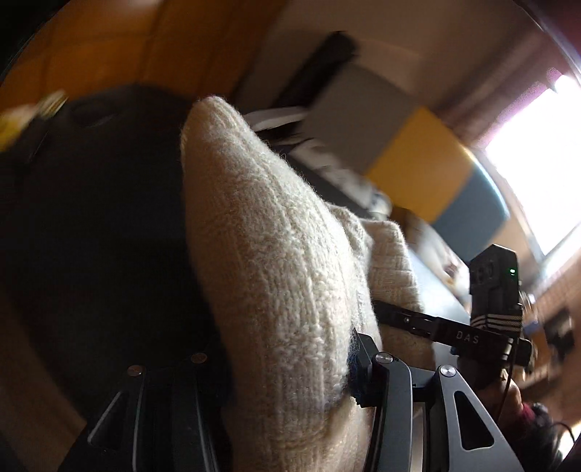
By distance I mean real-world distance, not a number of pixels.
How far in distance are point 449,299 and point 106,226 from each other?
0.707m

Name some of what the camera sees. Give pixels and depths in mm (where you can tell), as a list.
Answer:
- bright window [537,153]
- cream knitted sweater [276,254]: 76 mm

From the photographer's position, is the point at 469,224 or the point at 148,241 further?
the point at 469,224

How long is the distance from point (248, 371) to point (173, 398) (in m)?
0.029

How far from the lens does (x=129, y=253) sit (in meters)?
0.200

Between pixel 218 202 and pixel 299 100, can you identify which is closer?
pixel 218 202

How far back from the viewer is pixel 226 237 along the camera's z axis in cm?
8.0

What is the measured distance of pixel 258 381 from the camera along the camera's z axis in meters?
0.068

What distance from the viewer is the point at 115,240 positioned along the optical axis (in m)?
0.196

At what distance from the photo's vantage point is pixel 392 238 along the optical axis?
8.55 inches

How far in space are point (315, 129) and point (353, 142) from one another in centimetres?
19.3

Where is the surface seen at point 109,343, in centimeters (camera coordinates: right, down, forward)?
(-16.5, 8.3, 14.0)

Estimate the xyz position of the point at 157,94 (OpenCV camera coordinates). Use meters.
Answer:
(-0.391, -0.465, 0.442)

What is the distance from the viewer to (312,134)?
3.154 ft

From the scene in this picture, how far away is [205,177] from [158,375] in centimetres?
8.6

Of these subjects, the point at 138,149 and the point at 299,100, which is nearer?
the point at 138,149

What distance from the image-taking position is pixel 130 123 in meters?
0.319

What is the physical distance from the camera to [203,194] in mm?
86
